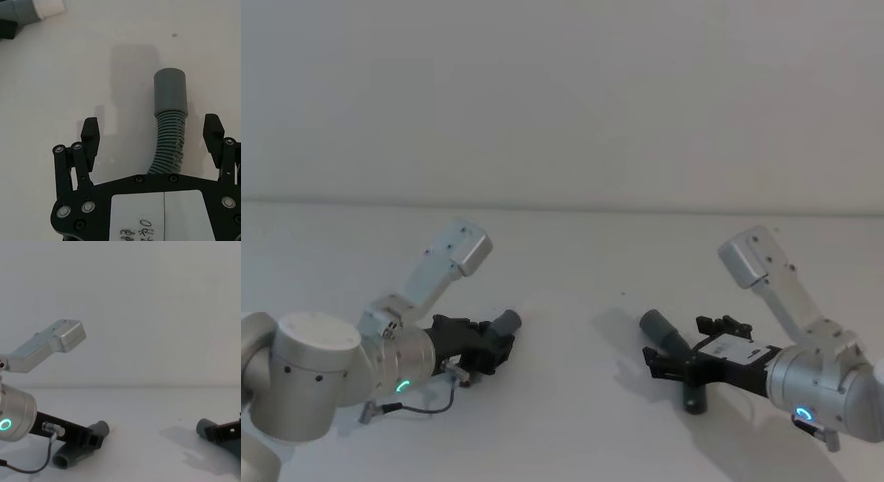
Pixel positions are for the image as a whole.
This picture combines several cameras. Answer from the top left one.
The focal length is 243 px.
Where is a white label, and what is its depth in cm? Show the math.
Location: (147, 208)
Edges: (110, 217), (208, 217)
Apparent size = 208 − 110 = 98 px
Real size ≈ 4.1 cm
Distance from the camera = focal length × real size / apparent size = 243 × 4.1 / 98 = 10.2 cm
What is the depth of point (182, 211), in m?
0.102
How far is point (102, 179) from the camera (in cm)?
20.4
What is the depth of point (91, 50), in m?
0.272
